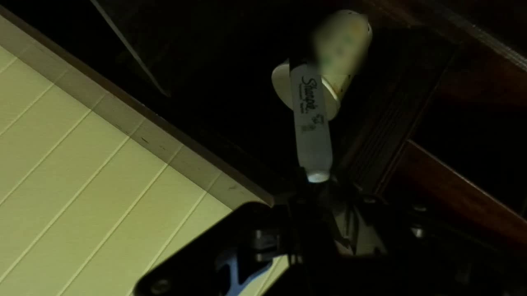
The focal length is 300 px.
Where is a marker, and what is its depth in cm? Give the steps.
Location: (313, 123)
Edges: (294, 124), (328, 121)
Span in the image = √((328 - 294)² + (124 - 121)²) = 34 px
Actual span ≈ 1.9 cm
Depth = focal length · actual span / span in the image = 300 · 1.9 / 34 = 16.8 cm
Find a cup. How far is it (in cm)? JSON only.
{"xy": [334, 89], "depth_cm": 30.3}
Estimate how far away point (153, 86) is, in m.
0.247
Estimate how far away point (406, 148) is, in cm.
28.7
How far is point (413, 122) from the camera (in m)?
0.292
